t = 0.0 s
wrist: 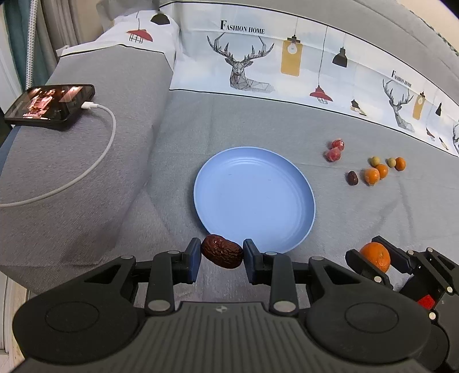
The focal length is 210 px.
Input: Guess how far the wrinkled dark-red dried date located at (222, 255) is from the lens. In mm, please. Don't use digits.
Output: one hundred thirty-seven millimetres
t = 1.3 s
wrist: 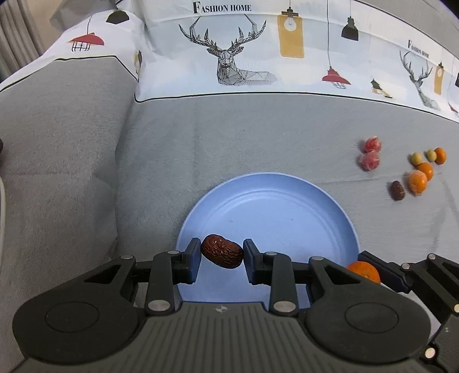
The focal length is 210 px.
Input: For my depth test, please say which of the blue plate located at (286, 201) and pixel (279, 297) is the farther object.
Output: the blue plate located at (286, 201)
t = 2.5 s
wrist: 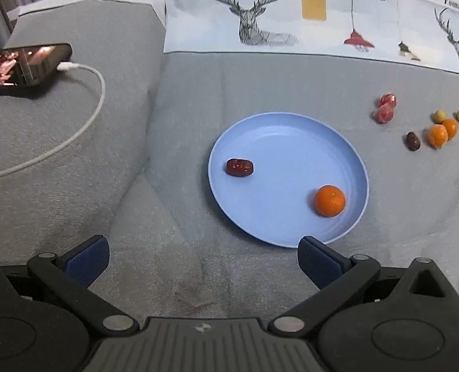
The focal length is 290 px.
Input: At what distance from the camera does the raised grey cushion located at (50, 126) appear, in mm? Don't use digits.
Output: two hundred ten millimetres
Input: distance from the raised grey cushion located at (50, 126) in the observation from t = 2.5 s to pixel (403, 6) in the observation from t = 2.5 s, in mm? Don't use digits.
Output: seven hundred seventy-one millimetres
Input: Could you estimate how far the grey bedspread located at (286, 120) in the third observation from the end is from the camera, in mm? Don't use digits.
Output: four hundred sixty-three millimetres
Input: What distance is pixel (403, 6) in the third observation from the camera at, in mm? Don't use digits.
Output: five hundred twenty-one millimetres
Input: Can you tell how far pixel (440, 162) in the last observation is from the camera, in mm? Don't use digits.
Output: three hundred seventy-four millimetres
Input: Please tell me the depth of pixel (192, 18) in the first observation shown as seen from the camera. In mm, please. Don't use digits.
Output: four hundred twenty-seven millimetres
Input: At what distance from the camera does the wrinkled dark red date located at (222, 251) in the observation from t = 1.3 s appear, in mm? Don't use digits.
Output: one hundred forty millimetres
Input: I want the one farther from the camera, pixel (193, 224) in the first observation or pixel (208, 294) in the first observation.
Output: pixel (193, 224) in the first observation
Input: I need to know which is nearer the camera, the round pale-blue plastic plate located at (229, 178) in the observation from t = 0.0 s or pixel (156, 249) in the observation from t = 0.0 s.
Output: pixel (156, 249) in the observation from t = 0.0 s
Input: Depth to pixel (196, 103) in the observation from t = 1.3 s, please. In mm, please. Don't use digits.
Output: three hundred forty-nine millimetres
